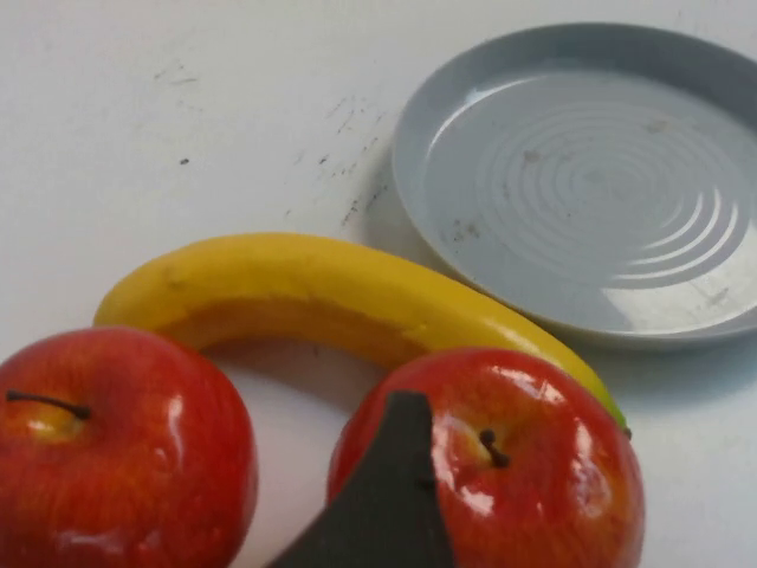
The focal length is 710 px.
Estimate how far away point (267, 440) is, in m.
0.24
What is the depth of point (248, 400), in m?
0.25
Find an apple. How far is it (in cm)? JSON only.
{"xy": [130, 458], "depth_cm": 16.6}
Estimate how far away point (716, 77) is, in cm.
32.0
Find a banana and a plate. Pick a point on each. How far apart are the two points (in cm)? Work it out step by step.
Banana: at (356, 298), depth ≈ 23.7 cm
Plate: at (574, 160), depth ≈ 30.4 cm
Difference in the image plane ≈ 10.8 cm
Depth difference = 30.4 - 23.7 = 6.7 cm
Total distance = sqrt(difference in the image plane^2 + depth difference^2) = sqrt(10.8^2 + 6.7^2) = 12.7 cm
